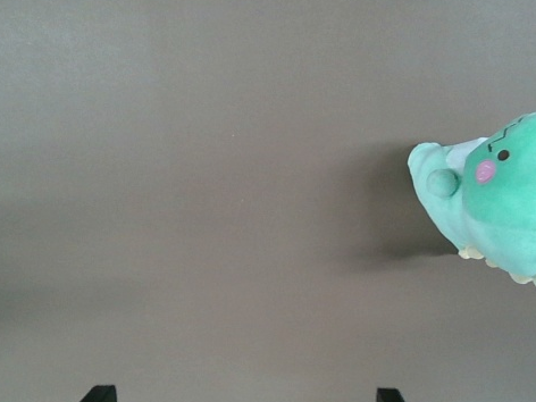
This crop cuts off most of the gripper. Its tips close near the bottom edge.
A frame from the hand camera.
In this picture, how far from the camera is the plush? Close to 307 millimeters.
To aim at the plush, where should the TCP go, across and up or down? 183 millimeters right and 71 millimeters up in the tool frame.
